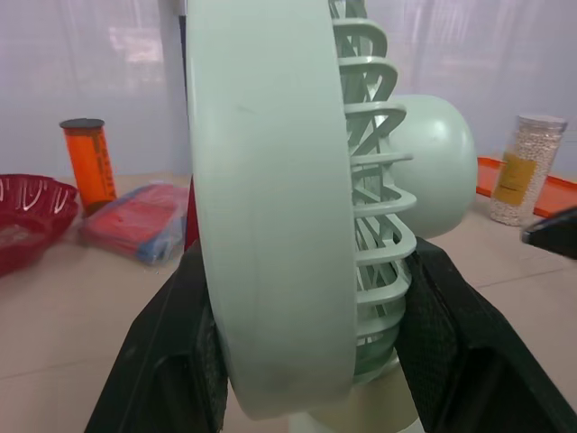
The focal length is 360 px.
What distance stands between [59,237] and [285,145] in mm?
444

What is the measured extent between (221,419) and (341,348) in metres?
0.032

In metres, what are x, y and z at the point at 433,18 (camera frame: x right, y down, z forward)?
(0.302, -0.419, 0.732)

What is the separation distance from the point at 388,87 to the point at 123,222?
1.261 ft

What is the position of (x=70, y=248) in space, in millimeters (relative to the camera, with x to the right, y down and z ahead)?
(-247, 36, 391)

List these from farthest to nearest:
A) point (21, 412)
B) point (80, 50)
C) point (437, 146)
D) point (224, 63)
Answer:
point (80, 50), point (21, 412), point (437, 146), point (224, 63)

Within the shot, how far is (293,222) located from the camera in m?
0.056

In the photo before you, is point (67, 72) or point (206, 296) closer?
point (206, 296)

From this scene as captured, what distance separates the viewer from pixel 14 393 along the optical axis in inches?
9.18

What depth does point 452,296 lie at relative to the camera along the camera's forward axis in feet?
0.211

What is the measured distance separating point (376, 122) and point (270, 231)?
36 mm

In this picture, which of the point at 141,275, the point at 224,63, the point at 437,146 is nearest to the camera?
the point at 224,63

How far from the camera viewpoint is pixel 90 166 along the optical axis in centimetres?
41.9

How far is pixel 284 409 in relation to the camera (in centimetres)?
7.2

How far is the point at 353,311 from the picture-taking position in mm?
60

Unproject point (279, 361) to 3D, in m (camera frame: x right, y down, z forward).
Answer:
(-0.002, 0.025, 0.062)

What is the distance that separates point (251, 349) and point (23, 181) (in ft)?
1.701

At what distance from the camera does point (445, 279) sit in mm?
67

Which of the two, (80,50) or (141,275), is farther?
(80,50)

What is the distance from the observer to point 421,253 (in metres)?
0.073

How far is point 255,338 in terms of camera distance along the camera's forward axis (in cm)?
6.0

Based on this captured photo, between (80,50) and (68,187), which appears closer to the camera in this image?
(68,187)
